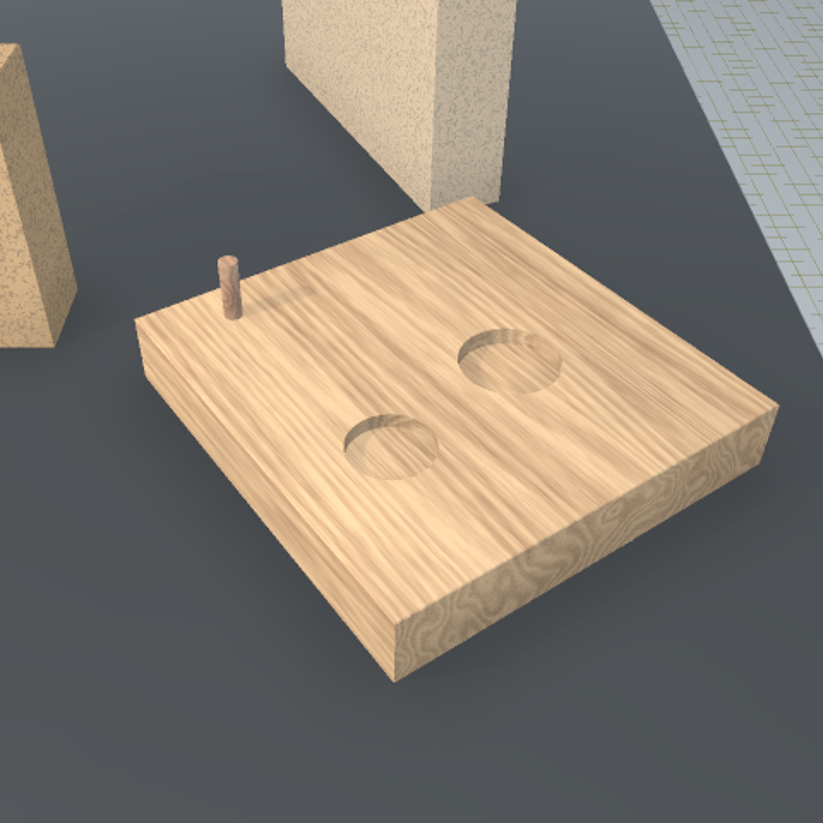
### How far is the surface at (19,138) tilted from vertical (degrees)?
0 degrees.

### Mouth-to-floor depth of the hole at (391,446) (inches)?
0.3 in.

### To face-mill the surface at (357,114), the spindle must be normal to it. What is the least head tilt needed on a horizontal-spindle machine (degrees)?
0 degrees.

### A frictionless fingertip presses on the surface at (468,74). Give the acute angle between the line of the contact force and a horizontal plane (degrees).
0 degrees.

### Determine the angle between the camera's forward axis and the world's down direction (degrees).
48 degrees.

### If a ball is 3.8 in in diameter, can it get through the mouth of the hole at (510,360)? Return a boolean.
False

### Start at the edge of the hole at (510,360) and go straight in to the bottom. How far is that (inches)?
0.3 in.

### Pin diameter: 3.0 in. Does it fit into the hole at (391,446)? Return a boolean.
False

